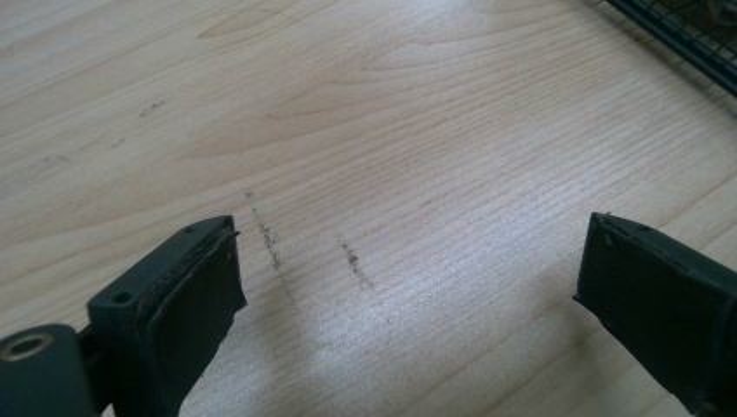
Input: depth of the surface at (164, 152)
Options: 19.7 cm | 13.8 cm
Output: 13.8 cm
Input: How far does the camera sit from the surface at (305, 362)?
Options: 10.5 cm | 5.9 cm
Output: 10.5 cm
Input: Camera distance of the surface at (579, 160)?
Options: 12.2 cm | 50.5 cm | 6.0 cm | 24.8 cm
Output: 12.2 cm
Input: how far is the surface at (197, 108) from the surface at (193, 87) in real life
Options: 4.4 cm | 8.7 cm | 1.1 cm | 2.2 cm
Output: 1.1 cm
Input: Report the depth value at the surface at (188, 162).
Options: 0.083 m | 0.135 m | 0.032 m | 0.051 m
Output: 0.135 m
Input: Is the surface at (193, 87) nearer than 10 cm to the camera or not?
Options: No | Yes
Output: No
